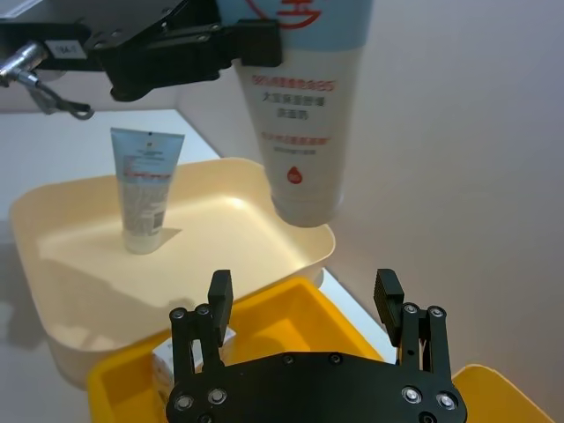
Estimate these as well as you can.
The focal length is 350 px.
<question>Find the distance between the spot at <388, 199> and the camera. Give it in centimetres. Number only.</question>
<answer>44.1</answer>
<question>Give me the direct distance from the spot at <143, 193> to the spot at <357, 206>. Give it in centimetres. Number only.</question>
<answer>28.0</answer>
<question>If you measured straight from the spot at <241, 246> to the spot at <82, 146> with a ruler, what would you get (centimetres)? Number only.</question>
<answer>36.6</answer>
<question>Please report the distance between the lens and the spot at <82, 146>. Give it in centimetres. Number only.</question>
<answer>63.4</answer>
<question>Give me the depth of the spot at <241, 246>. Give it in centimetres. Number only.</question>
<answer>53.7</answer>
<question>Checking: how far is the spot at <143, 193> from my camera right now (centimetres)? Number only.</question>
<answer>41.5</answer>
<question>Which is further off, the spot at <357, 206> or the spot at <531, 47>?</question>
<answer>spot at <357, 206></answer>
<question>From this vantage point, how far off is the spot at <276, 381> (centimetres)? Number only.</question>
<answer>11.2</answer>
